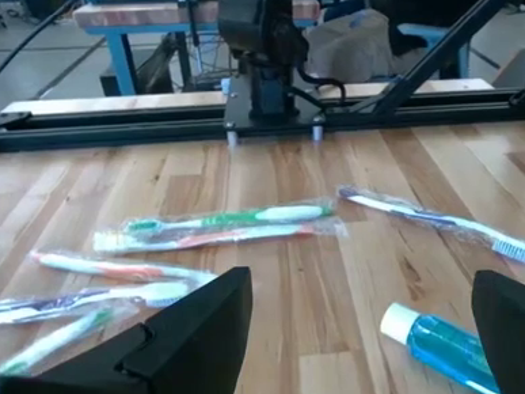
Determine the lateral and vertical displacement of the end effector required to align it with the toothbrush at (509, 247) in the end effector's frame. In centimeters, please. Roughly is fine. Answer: It's 14 centimeters to the right and 9 centimeters down in the gripper's frame.
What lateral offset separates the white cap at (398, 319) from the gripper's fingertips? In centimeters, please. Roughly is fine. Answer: From here, 4 centimeters to the right.
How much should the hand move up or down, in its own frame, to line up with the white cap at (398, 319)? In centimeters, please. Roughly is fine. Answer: In the gripper's own frame, the vertical correction needed to align with the white cap at (398, 319) is 10 centimeters down.
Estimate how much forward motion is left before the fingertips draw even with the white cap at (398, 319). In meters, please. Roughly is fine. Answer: Estimated 0.15 meters.
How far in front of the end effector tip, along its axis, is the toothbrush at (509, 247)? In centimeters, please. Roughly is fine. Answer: About 24 centimeters along the axis.
